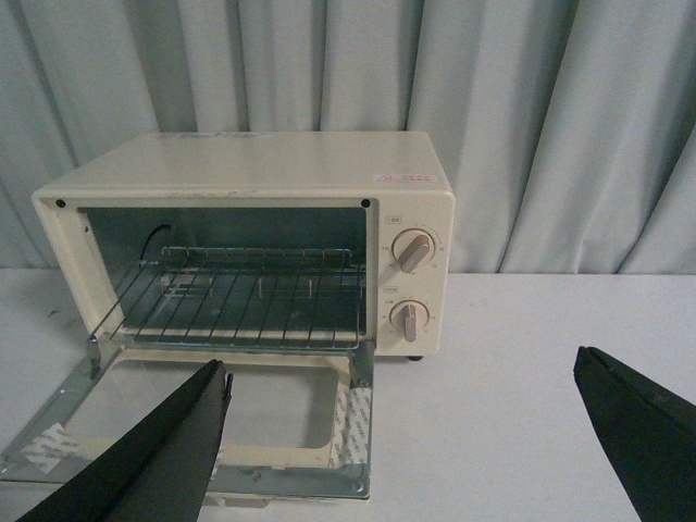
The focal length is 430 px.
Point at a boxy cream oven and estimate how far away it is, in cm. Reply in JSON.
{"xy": [281, 256], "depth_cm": 57.0}
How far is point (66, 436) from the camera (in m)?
0.392
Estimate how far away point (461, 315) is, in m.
0.558
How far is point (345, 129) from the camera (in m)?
0.528
